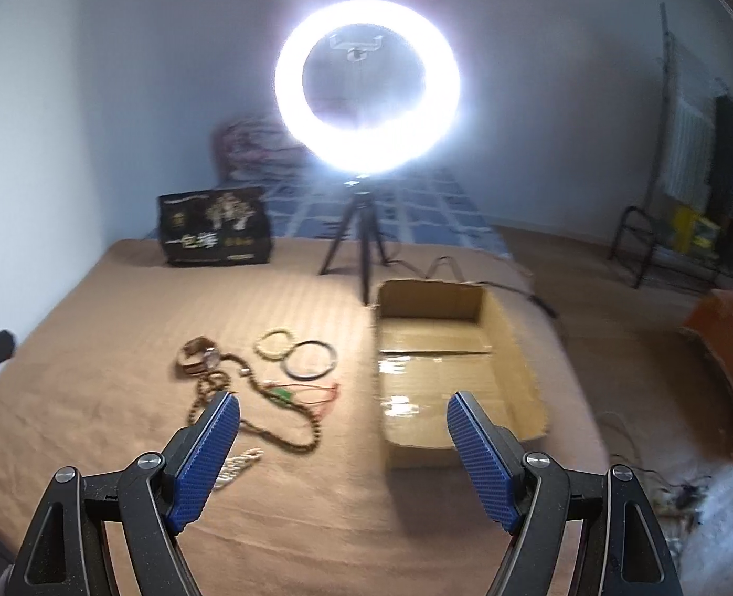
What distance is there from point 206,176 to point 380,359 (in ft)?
3.617

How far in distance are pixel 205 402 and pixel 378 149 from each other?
1.367ft

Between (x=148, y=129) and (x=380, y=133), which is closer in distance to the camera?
(x=380, y=133)

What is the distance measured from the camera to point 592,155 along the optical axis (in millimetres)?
1443

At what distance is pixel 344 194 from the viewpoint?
1.064 metres

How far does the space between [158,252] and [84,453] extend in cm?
52.0

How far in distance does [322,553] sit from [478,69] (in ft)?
6.211

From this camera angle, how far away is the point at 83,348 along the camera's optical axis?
0.378 m

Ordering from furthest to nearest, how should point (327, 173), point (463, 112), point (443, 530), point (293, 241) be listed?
1. point (463, 112)
2. point (327, 173)
3. point (293, 241)
4. point (443, 530)

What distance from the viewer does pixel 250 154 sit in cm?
113.5

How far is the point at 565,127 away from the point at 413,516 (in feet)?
6.456

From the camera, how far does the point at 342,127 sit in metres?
0.434

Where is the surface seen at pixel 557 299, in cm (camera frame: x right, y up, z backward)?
(80.0, 0.2, -118.1)

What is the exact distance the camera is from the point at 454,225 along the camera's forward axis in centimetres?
86.8

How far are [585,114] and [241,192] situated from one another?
74.30 inches

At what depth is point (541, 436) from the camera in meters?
0.255

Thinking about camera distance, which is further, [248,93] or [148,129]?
[248,93]

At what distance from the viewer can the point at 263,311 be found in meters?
0.495

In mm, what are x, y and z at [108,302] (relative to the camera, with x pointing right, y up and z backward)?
(-500, -5, -483)

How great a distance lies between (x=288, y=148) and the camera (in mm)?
1140

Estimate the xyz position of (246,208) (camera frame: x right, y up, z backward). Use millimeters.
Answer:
(-226, 172, -571)

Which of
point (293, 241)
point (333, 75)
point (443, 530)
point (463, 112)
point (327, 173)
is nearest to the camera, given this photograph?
point (443, 530)

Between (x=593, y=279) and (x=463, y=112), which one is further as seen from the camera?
(x=463, y=112)
